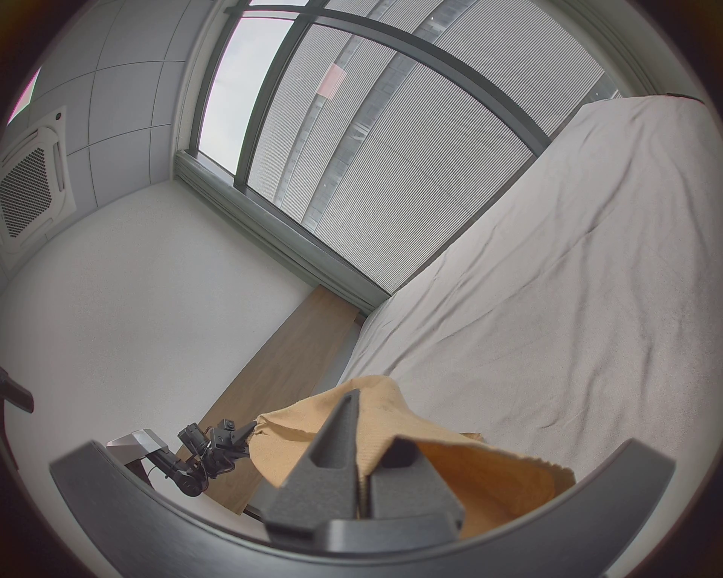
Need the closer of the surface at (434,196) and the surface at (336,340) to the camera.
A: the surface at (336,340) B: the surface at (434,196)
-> B: the surface at (434,196)
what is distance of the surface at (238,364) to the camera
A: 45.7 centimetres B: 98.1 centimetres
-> B: 98.1 centimetres
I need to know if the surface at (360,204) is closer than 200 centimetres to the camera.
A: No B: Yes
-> B: Yes
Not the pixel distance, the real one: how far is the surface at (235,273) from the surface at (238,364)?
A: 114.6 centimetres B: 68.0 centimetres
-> B: 68.0 centimetres
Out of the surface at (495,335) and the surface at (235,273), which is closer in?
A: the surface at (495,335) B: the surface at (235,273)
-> A: the surface at (495,335)
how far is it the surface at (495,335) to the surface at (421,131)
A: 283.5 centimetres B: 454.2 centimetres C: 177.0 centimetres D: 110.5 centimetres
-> D: 110.5 centimetres
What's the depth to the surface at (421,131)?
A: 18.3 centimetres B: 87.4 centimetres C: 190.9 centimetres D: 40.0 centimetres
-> B: 87.4 centimetres
